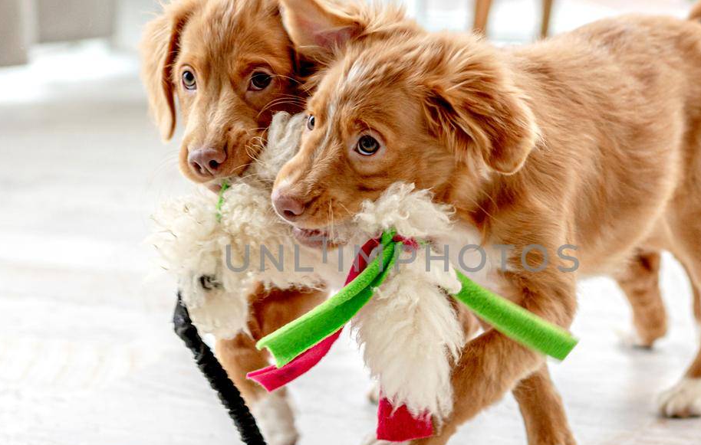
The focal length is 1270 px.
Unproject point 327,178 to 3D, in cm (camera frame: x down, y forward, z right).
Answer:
(-4, 108, -2)

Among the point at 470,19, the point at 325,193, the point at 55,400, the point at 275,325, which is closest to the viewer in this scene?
the point at 325,193

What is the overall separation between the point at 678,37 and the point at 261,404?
64 centimetres

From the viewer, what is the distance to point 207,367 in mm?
1148

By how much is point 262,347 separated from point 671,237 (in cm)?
60

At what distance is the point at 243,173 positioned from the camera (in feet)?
3.90

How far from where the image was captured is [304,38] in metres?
1.19

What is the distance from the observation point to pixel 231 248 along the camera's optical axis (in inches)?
45.2

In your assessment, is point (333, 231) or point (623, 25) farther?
point (623, 25)

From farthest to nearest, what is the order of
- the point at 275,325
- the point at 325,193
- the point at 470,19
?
the point at 470,19, the point at 275,325, the point at 325,193

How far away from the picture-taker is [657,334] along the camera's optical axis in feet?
5.74

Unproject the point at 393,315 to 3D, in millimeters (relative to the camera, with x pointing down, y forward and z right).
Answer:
(79, 1088, 37)

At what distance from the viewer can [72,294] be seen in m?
2.00

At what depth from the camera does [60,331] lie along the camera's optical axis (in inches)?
71.8

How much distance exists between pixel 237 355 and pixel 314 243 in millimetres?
206

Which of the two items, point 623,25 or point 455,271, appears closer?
point 455,271

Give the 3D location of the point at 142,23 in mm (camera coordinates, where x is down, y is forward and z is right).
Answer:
(-769, 4973, -803)

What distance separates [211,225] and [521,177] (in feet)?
0.93

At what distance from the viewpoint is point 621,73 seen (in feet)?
4.45

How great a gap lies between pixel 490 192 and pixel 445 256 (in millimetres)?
74

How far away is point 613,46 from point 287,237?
47 cm

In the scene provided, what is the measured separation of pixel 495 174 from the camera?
1.14 m

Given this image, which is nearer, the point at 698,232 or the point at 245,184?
the point at 245,184
